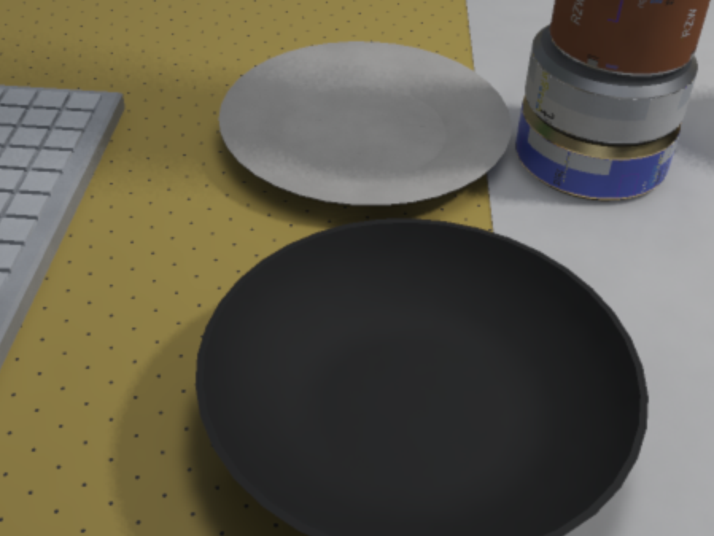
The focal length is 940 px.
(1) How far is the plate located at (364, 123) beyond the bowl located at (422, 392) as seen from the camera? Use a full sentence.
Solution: The camera's distance to the plate located at (364, 123) is greater than its distance to the bowl located at (422, 392) by 0.147 m.
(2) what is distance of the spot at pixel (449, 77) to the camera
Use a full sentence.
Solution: The camera is separated from the spot at pixel (449, 77) by 0.568 m.
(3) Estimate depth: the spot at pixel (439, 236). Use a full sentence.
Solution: In camera coordinates, the spot at pixel (439, 236) has a depth of 0.432 m.
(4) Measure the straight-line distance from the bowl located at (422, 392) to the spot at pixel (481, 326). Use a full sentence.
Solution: Going straight from the bowl located at (422, 392) to the spot at pixel (481, 326) covers 0.045 m.
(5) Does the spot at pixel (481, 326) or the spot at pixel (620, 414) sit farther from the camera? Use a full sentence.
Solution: Between the spot at pixel (481, 326) and the spot at pixel (620, 414), the more distant from the lens is the spot at pixel (481, 326).
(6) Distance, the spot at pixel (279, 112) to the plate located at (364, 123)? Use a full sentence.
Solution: The straight-line distance between the spot at pixel (279, 112) and the plate located at (364, 123) is 0.051 m.
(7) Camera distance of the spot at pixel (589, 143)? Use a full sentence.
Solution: The z-distance from the camera to the spot at pixel (589, 143) is 0.480 m.
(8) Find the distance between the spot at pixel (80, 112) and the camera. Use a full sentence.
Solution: Seen from the camera, the spot at pixel (80, 112) lies at a depth of 0.523 m.
